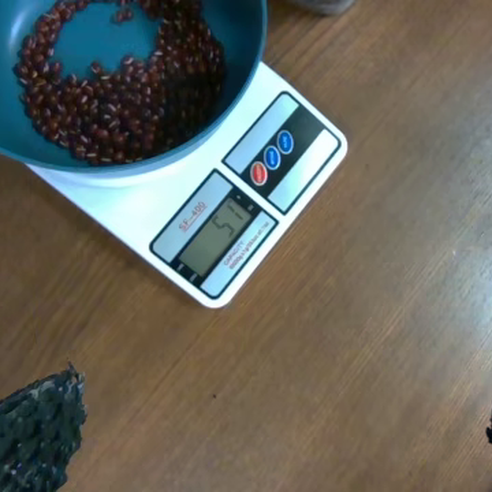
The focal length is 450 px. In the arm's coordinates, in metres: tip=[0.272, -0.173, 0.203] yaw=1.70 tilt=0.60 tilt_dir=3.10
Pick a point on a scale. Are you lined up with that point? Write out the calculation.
Scale: pixel (202, 212)
Where the gripper would land if lowered straight down: (256, 338)
Error right in the picture ≈ -0.037 m
Error up in the picture ≈ 0.081 m
Picture right, in the arm's axes = (cos(yaw), sin(yaw)) = (cos(1.70), sin(1.70)) = (-0.129, 0.992)
Picture up, in the arm's axes = (-sin(yaw), cos(yaw)) = (-0.992, -0.129)
Move = error right × picture right + error up × picture up = -0.037 × (-0.129, 0.992) + 0.081 × (-0.992, -0.129) = (-0.076, -0.047) m
New position = tip + move = (0.272, -0.173) + (-0.076, -0.047) = (0.196, -0.220) m
Distance to move = √((-0.076)² + (-0.047)²) = 0.089 m
Lined up (within 0.02 m)? 0.089 ≥ 0.02, so no
